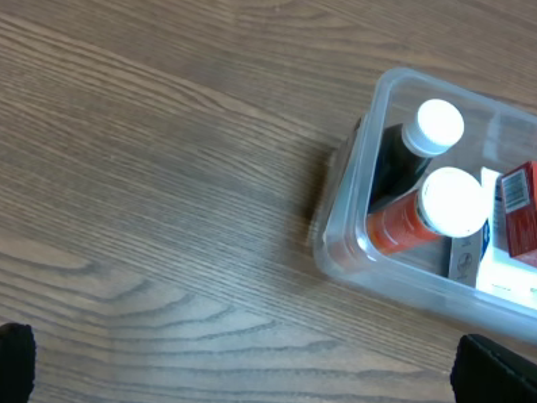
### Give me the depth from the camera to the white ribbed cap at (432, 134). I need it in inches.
9.8 in.

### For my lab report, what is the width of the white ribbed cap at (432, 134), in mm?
34 mm.

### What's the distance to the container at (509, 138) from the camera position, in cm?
30.6 cm.

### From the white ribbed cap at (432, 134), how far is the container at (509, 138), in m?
0.098 m.

